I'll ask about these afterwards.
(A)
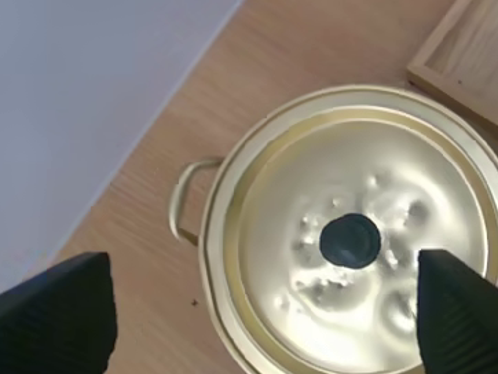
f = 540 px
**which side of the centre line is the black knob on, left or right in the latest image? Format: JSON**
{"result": "right"}

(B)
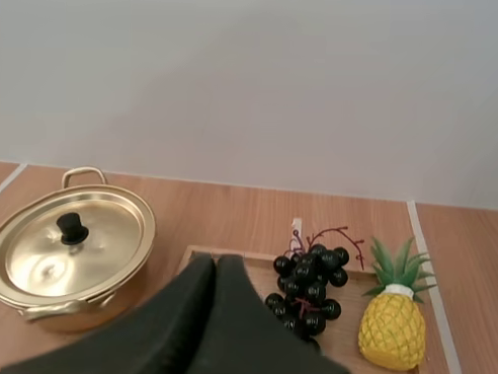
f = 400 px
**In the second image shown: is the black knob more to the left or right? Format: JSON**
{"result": "left"}

